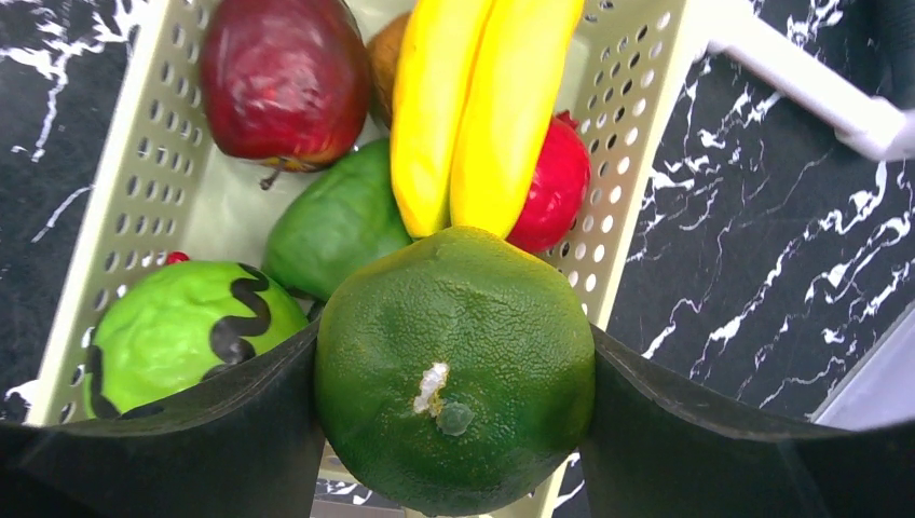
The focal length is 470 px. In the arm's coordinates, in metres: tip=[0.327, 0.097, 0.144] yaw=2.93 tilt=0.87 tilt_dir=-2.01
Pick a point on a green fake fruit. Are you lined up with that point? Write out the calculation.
Green fake fruit: at (204, 315)
Spot straight below the gripper: (433, 319)
Offset right in the picture ≈ -0.074 m
Offset up in the picture ≈ 0.001 m
Picture right, in the arm's axes = (cos(yaw), sin(yaw)) = (cos(2.93), sin(2.93)) = (-0.978, 0.210)
Picture up, in the arm's axes = (-sin(yaw), cos(yaw)) = (-0.210, -0.978)
Move = offset right · picture right + offset up · picture up = -0.074 · (-0.978, 0.210) + 0.001 · (-0.210, -0.978) = (0.072, -0.017) m
Goal = tip + move = (0.327, 0.097) + (0.072, -0.017) = (0.399, 0.080) m
Length of the move = √(0.072² + (-0.017)²) = 0.074 m
Lined up (within 0.02 m)? 0.074 ≥ 0.02, so no
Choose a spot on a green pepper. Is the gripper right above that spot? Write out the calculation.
Green pepper: at (338, 231)
Spot straight below the gripper: (433, 319)
Offset right in the picture ≈ -0.028 m
Offset up in the picture ≈ 0.030 m
Picture right, in the arm's axes = (cos(yaw), sin(yaw)) = (cos(2.93), sin(2.93)) = (-0.978, 0.210)
Picture up, in the arm's axes = (-sin(yaw), cos(yaw)) = (-0.210, -0.978)
Move = offset right · picture right + offset up · picture up = -0.028 · (-0.978, 0.210) + 0.030 · (-0.210, -0.978) = (0.021, -0.035) m
Goal = tip + move = (0.327, 0.097) + (0.021, -0.035) = (0.348, 0.062) m
Length of the move = √(0.021² + (-0.035)²) = 0.041 m
Lined up (within 0.02 m)? 0.041 ≥ 0.02, so no
